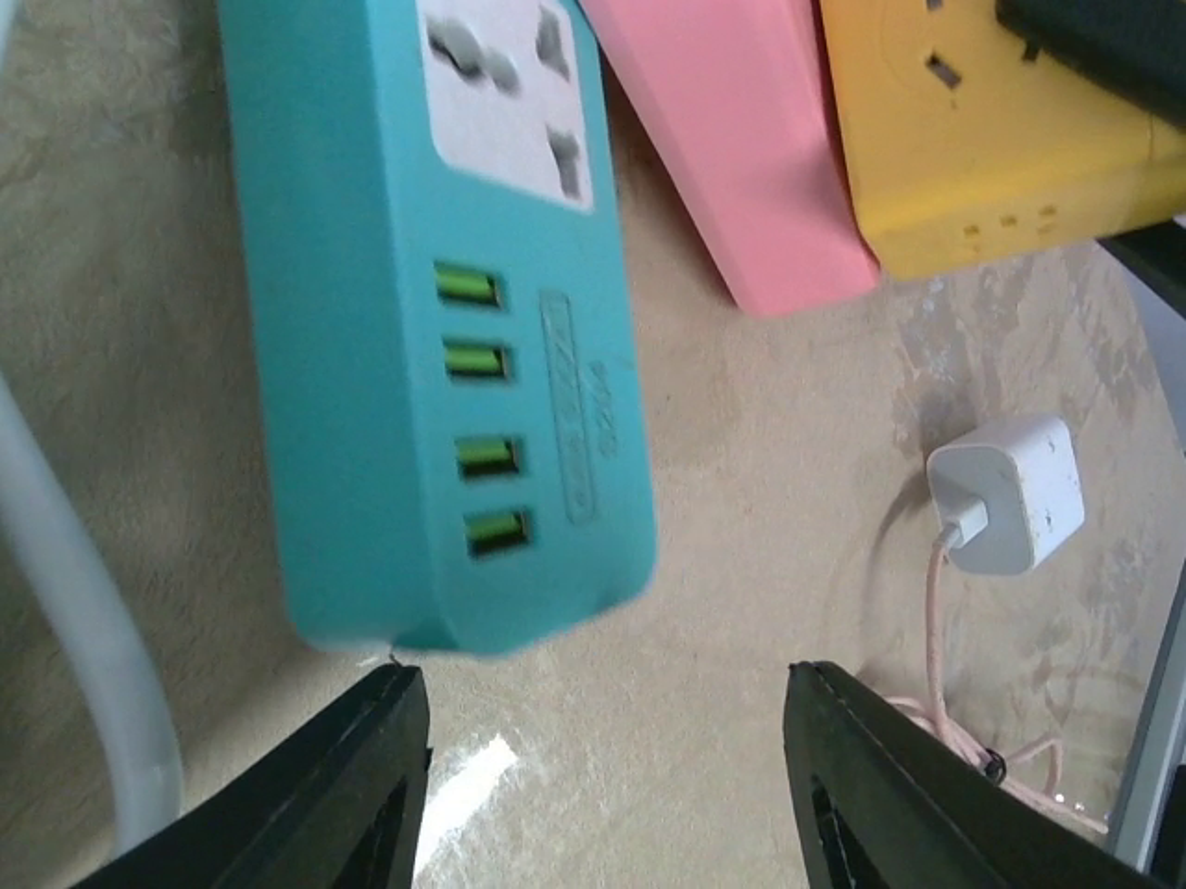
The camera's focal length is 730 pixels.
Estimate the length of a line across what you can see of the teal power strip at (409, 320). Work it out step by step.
Physical span ≈ 5.2 cm
Edge pixels: (254, 338), (626, 296)
Apparent span = √((626 - 254)² + (338 - 296)²) = 374 px
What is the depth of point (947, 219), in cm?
12.9
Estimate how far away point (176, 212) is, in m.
0.11
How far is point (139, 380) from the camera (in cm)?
10.2
